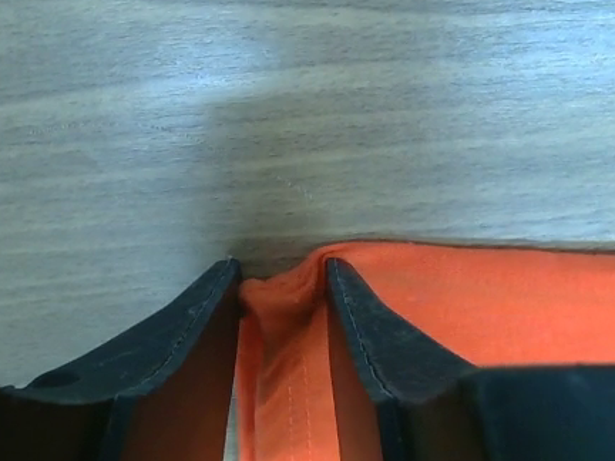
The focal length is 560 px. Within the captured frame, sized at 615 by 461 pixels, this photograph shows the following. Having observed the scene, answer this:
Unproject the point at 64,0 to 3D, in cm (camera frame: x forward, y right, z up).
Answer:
(13.0, -5.8, 5.5)

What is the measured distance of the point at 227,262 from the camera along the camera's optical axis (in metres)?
0.140

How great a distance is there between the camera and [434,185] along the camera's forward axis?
14.5 cm

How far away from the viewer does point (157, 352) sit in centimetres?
8.5

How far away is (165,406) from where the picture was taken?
0.242ft

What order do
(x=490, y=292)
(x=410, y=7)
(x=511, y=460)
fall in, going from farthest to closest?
(x=490, y=292)
(x=410, y=7)
(x=511, y=460)

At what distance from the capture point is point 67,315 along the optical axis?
0.514ft

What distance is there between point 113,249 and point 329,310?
0.063 m

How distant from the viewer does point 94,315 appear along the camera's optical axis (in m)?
0.157

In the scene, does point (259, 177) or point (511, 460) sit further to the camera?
point (259, 177)

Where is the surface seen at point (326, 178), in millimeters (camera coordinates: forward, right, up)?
(144, 5, 14)

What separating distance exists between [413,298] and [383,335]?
0.204ft

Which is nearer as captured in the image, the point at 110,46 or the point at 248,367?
the point at 110,46

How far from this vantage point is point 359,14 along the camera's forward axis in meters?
0.131

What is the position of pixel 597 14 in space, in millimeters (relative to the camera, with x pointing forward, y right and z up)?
(132, 70, 52)

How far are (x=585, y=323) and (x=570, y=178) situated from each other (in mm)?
41

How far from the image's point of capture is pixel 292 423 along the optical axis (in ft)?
0.539

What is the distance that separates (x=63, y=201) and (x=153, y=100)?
1.45 inches

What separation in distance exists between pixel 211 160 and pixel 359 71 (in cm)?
4.3

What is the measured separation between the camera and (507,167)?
0.144 meters

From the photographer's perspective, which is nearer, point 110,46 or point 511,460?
point 511,460

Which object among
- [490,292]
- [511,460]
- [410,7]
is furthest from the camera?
[490,292]

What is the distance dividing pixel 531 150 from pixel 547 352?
0.057m
